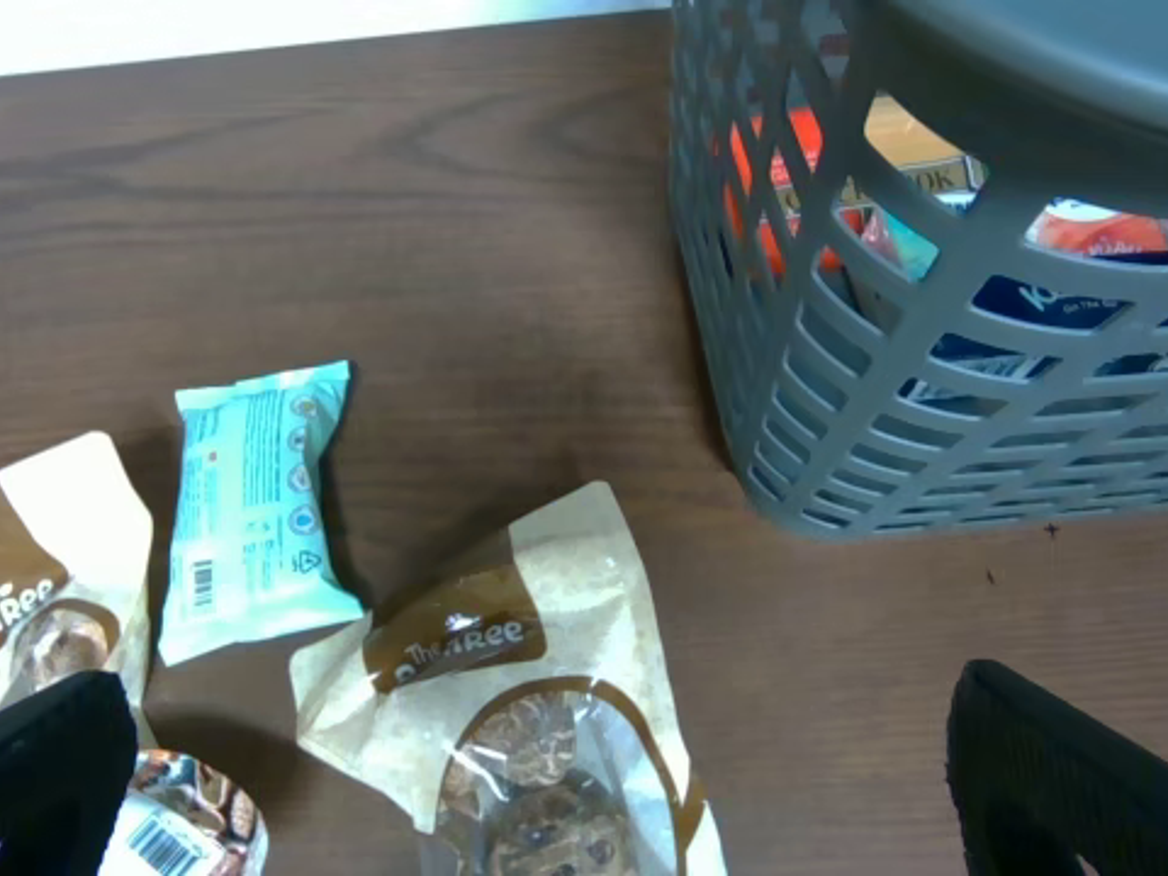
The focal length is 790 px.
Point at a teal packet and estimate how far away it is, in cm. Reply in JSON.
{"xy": [259, 592], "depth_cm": 32.2}
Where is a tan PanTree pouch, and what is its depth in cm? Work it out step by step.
Pixel: (485, 697)
Endpoints: (337, 767), (665, 676)
Span in the image = √((665 - 337)² + (767 - 676)²) = 340 px
True span ≈ 12.5 cm
Distance = focal length · true span / span in the image = 790 · 12.5 / 340 = 29.0 cm
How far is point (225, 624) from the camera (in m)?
0.324
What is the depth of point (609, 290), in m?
0.416
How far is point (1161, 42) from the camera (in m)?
0.087
